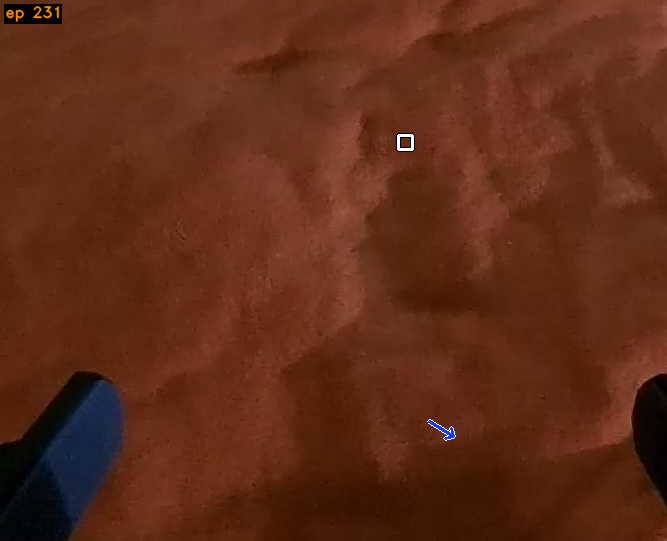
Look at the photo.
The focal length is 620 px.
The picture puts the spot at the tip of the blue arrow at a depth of 0.280 metres.
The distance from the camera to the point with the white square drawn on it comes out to 0.353 metres.
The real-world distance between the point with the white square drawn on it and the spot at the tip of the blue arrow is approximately 0.171 metres.
